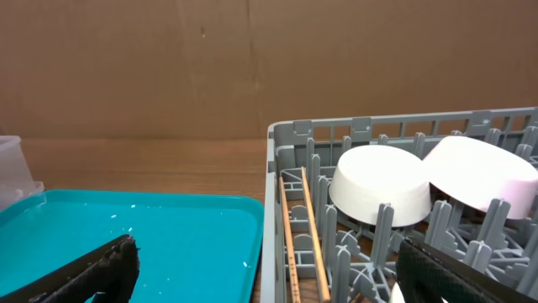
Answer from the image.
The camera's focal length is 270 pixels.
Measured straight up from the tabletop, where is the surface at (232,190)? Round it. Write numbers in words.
Zero centimetres
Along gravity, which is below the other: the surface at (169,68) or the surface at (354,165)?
The surface at (354,165)
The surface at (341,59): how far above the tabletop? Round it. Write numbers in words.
Seventeen centimetres
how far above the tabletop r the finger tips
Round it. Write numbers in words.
Eighteen centimetres
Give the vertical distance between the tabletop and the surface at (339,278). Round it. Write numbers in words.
Six centimetres
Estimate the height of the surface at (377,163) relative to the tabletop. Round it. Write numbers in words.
Nine centimetres
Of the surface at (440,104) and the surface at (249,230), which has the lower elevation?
The surface at (249,230)
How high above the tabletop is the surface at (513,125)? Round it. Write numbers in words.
Seven centimetres
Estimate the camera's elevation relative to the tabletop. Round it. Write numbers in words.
Twenty-six centimetres
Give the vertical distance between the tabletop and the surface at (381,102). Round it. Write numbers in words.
Eight centimetres
